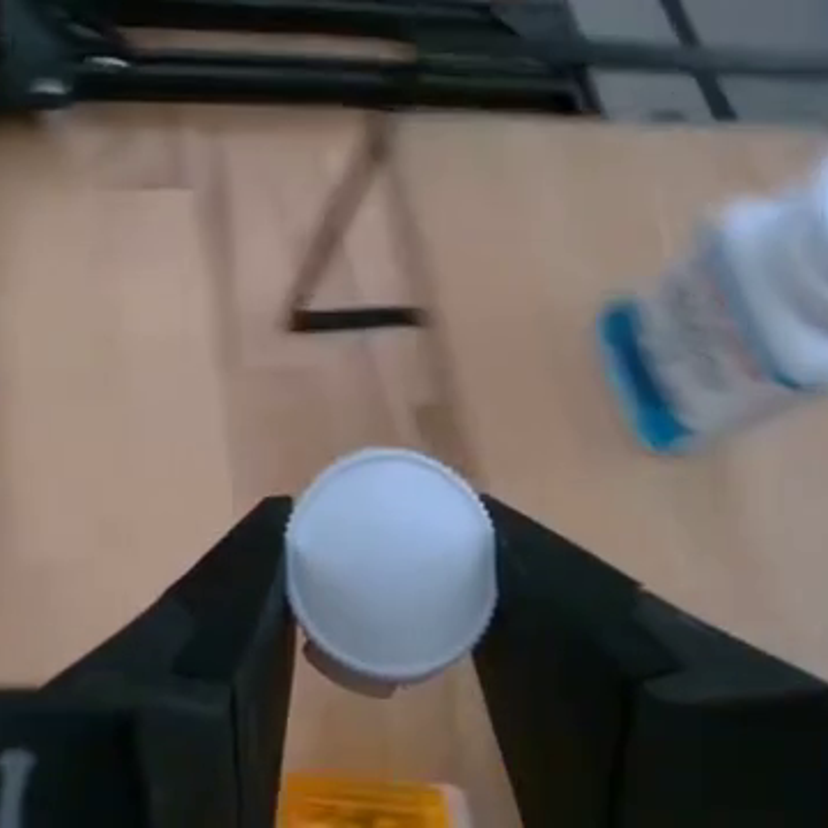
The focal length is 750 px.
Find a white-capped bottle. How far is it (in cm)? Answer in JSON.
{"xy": [392, 571], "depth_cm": 9.0}
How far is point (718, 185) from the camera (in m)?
0.268
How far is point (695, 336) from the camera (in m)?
0.191
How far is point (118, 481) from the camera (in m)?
0.327
